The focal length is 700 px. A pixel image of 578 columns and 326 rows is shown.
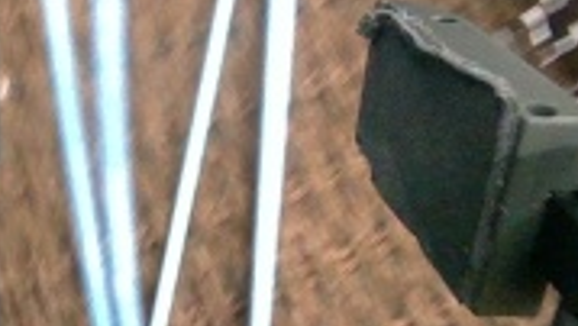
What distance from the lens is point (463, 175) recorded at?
96mm

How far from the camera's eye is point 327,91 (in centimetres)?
22.7

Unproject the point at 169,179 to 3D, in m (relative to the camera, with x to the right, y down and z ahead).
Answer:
(-0.035, 0.005, 0.201)

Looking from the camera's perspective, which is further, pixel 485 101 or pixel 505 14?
pixel 505 14

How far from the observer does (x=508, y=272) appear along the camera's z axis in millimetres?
94

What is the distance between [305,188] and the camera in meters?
0.21

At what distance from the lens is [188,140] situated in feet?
0.68

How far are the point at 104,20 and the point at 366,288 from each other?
4.35 inches

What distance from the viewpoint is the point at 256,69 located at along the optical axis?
220 mm

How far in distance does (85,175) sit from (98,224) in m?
0.01

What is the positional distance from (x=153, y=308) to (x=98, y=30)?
84mm

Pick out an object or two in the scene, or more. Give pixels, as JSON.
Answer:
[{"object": "hanger wires", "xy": [98, 130]}]

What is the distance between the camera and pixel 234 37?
22.0 centimetres

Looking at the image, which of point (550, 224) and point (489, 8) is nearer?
point (550, 224)

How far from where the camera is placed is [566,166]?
8.8 centimetres

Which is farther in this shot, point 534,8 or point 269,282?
point 534,8

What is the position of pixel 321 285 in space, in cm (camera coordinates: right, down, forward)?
(0.8, 3.5, 20.8)

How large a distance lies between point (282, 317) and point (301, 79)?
73mm
